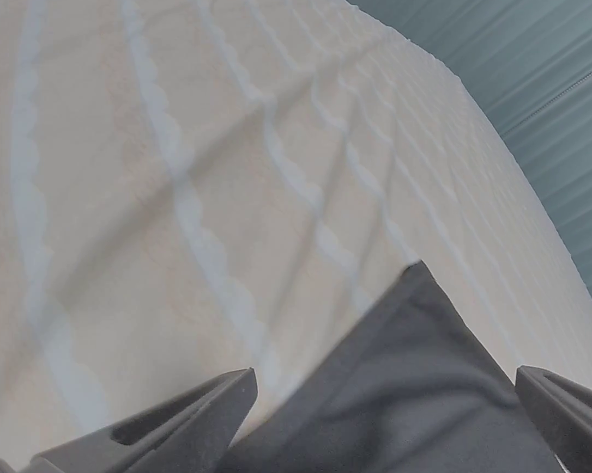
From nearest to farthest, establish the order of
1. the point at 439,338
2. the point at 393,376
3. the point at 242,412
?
the point at 242,412
the point at 393,376
the point at 439,338

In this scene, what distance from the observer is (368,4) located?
1541 millimetres

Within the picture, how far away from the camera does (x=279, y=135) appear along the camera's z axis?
0.209 metres

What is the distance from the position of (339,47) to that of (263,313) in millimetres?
378

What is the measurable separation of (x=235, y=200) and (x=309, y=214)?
49mm

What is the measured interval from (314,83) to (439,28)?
1606 millimetres

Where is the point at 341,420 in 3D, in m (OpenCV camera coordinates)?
(0.018, 0.094, 0.128)

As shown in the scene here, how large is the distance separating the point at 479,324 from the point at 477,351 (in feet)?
0.128

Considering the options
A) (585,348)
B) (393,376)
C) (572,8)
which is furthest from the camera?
(572,8)

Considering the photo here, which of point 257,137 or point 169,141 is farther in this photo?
point 257,137

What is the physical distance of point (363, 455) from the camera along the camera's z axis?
0.122 metres

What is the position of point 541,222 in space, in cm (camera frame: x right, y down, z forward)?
(75.5, -4.7, 66.1)

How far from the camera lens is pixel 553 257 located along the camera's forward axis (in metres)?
0.557

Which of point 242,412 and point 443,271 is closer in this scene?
point 242,412

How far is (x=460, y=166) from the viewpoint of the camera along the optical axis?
40.7cm

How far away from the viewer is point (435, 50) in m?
1.295

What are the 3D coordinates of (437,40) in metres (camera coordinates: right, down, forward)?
(0.731, -1.144, 1.270)

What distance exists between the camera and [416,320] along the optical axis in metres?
0.187

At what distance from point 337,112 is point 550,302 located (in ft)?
1.690

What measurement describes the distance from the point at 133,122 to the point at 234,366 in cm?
14.0

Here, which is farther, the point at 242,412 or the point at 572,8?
the point at 572,8

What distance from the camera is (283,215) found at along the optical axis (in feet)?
0.582

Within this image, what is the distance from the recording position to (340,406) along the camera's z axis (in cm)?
13.2
